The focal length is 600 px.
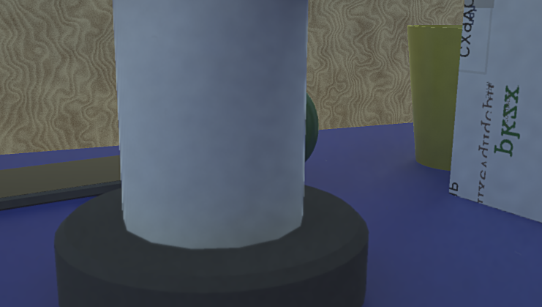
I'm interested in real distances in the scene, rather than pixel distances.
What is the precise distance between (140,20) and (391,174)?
293 mm

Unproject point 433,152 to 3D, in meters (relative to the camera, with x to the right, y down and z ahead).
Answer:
(0.128, -0.001, 0.478)

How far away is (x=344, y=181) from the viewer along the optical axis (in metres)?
0.443

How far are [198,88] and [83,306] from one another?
90mm

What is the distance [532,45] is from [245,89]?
8.38 inches

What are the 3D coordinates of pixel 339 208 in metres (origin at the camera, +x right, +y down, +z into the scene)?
(0.031, 0.025, 0.274)

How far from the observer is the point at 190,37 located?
208 millimetres

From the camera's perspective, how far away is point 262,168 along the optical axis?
0.227 metres

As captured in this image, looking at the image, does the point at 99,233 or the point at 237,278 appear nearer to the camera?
the point at 237,278

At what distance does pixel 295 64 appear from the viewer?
230 mm

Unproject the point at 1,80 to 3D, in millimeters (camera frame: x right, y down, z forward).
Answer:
(-286, -78, 637)

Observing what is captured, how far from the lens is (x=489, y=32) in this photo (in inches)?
14.66

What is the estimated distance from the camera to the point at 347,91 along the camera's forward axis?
0.809m

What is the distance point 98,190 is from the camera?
1.315 feet

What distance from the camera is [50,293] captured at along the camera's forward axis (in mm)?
266

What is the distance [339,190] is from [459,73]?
0.111m

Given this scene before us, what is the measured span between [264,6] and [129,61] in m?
0.055

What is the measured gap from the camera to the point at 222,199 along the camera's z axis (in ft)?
0.733

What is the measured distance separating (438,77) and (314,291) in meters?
0.285
